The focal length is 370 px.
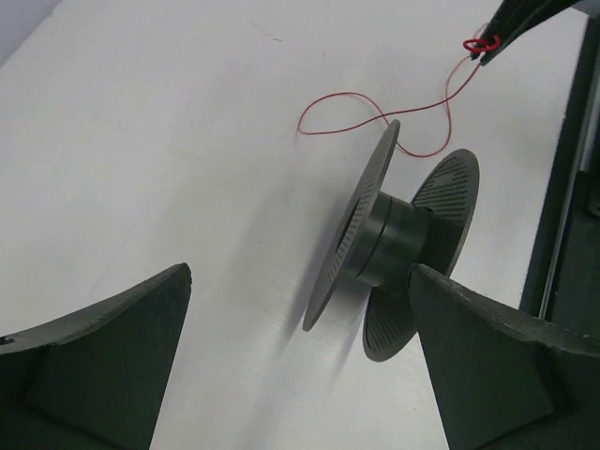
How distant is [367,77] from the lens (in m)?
0.506

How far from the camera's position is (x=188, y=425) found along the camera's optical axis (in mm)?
358

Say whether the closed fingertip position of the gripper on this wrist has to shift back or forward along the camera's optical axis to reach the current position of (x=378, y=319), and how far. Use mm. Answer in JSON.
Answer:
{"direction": "forward", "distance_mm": 172}

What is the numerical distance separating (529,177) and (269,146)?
0.347 meters

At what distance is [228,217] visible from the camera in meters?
0.424

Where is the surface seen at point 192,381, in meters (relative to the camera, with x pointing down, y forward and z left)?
(0.152, 0.370, 0.111)

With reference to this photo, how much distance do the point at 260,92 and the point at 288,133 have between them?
7.0 centimetres

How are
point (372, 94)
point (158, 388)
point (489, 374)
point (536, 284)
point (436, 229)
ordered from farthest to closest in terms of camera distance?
point (372, 94) > point (536, 284) > point (436, 229) > point (158, 388) > point (489, 374)

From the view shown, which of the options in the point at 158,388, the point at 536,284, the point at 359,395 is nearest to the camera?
the point at 158,388

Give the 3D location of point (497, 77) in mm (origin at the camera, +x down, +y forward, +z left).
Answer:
(-224, 531, -285)

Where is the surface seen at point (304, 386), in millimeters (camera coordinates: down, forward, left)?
(161, 379, -2)

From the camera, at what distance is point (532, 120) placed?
515 mm

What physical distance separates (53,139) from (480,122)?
0.546 m

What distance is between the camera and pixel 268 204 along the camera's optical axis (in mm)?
434

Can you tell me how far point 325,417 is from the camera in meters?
0.373

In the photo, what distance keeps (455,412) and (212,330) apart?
0.317 metres

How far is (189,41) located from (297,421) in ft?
1.596

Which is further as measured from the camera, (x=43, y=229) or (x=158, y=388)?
(x=43, y=229)

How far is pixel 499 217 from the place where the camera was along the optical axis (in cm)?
46.4

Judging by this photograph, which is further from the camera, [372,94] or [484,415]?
[372,94]

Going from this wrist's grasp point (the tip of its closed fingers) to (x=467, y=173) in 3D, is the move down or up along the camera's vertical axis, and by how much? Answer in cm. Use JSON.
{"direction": "up", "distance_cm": 5.9}

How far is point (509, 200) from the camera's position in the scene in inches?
18.63

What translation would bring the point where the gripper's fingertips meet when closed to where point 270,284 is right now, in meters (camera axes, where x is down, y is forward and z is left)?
(0.042, 0.257, 0.033)

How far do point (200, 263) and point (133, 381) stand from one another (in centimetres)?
31.2

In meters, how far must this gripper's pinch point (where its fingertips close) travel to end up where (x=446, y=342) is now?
0.062

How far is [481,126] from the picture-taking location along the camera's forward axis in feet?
1.648

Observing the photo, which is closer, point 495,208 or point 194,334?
point 194,334
